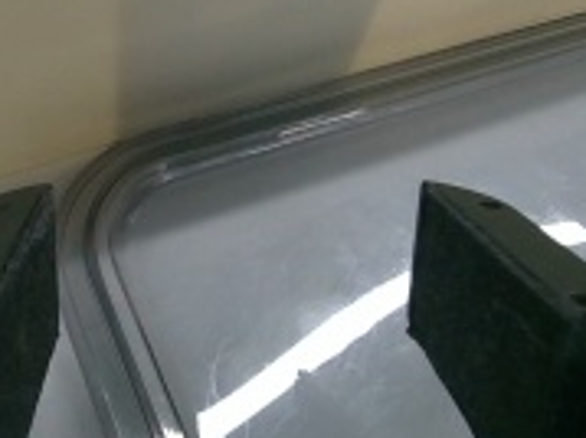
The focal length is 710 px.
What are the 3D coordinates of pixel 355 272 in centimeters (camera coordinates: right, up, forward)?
(1.2, -1.1, 14.5)

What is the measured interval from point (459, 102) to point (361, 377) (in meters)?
0.08

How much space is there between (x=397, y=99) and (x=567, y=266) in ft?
0.32

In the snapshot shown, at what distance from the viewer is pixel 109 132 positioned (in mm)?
143

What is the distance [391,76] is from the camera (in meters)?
0.17

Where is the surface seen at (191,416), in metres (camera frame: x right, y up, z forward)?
(-0.018, -0.034, 0.123)

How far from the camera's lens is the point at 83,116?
13.4cm

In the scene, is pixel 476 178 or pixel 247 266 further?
pixel 476 178

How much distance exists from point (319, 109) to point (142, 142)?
0.04m

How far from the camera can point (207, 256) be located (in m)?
0.14

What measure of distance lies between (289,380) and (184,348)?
20 millimetres

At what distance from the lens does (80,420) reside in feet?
0.39

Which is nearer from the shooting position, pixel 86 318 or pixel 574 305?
pixel 574 305

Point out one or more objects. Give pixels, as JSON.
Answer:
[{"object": "clear lid", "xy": [518, 132]}]

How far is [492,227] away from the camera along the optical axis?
8.9cm

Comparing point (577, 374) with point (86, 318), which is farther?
point (86, 318)

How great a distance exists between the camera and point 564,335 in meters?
0.07

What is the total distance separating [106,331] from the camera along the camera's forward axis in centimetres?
12.7
